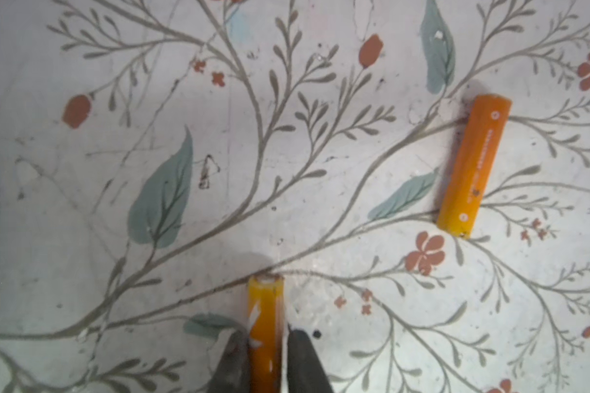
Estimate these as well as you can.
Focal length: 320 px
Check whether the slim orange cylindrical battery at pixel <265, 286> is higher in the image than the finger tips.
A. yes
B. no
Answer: A
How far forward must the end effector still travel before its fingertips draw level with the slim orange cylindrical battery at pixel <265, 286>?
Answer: 0.006 m.
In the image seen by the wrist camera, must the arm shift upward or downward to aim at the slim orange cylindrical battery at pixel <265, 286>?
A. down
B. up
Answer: B
